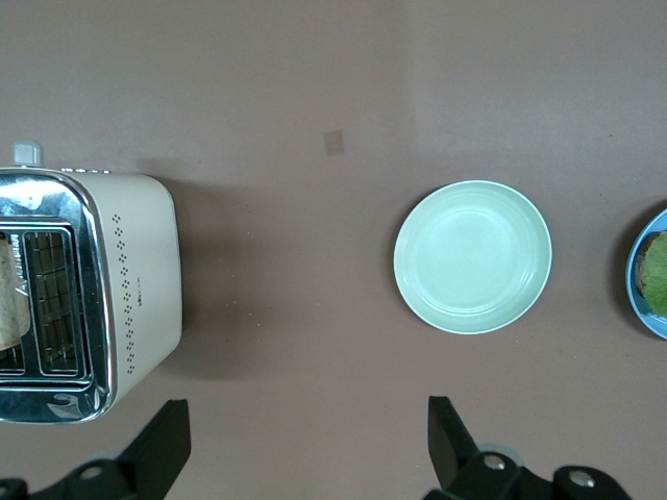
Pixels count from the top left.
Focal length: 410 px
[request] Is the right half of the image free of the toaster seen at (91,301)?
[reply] Yes
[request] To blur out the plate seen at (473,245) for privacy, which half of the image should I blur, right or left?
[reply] Right
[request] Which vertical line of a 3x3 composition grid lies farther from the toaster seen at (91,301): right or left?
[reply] Right
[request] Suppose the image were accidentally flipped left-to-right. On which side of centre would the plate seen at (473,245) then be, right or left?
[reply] Left
